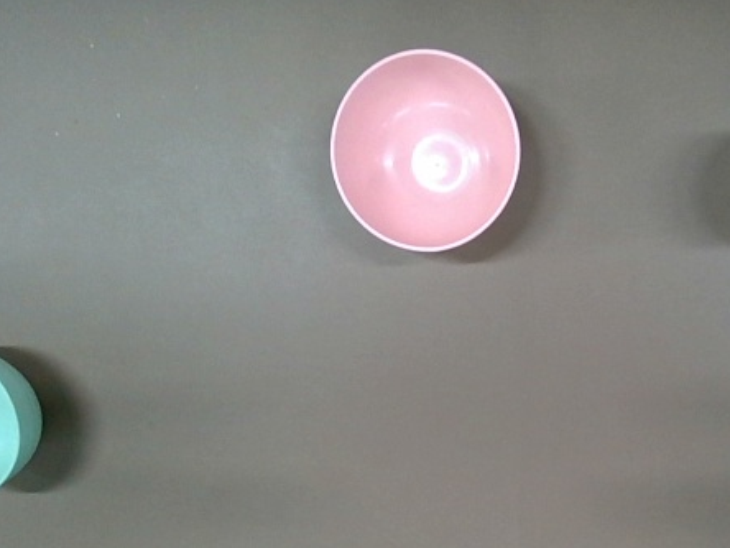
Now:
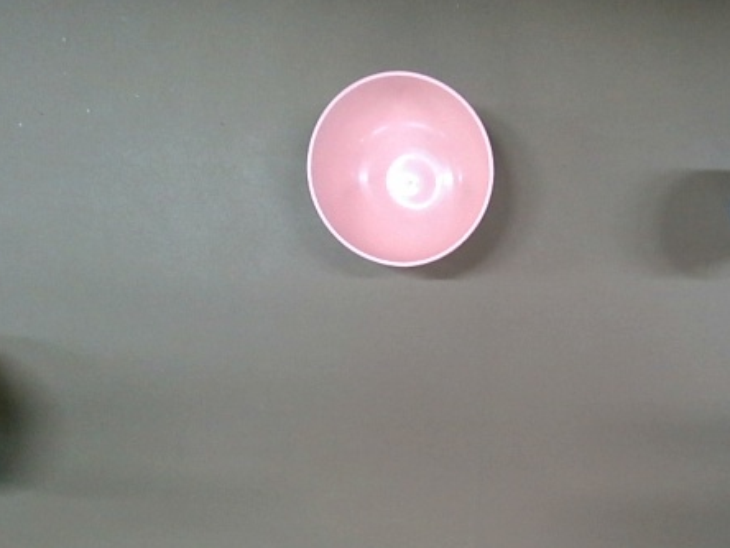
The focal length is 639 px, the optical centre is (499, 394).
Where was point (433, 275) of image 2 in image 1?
[464, 259]
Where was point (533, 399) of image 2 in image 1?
[573, 381]
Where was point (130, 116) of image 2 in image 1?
[158, 117]
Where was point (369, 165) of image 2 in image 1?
[393, 149]
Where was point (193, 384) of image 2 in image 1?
[233, 380]
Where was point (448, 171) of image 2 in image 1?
[474, 151]
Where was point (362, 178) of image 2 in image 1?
[387, 164]
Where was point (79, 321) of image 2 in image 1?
[122, 324]
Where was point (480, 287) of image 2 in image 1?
[513, 268]
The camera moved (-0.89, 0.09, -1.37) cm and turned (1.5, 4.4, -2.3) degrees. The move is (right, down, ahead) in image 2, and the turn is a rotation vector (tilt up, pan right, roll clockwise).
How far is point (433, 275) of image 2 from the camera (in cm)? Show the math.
In image 1: (464, 259)
Lens distortion: small
With the camera's turn undone = (464, 259) rotated by (-1.5, -4.4, 2.3) degrees = (420, 273)
Parallax in x = 420 - 433 = -13 px
Pixels from centre = 420 - 499 = -79 px
Depth = (focal length * move right - pixels from centre * move ahead) / parallax = (639 * (-0.89) - (-79) * (-1.37)) / (-13) = (-568.71 - 108.23) / (-13) = -676.94 / (-13) = 52.1 cm
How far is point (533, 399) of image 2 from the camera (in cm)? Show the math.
In image 1: (573, 381)
Lens distortion: small
With the camera's turn undone = (573, 381) rotated by (-1.5, -4.4, 2.3) degrees = (524, 400)
Parallax in x = 524 - 533 = -9 px, too small to triangulate
Depth ~ 53.8 cm
